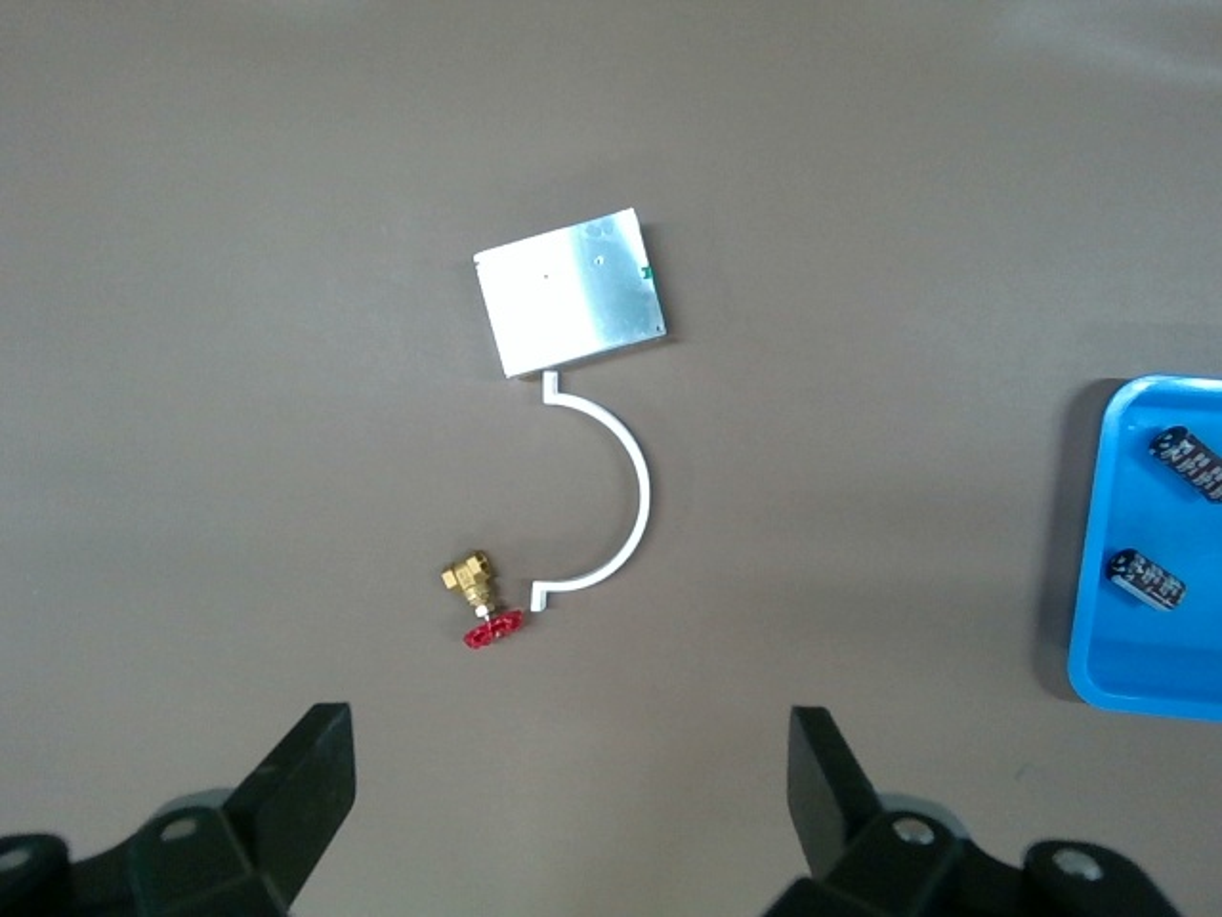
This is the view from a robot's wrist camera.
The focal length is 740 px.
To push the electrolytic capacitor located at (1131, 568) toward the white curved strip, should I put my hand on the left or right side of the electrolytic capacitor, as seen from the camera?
right
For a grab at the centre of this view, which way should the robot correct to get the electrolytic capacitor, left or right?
right
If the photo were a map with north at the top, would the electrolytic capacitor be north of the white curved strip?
no
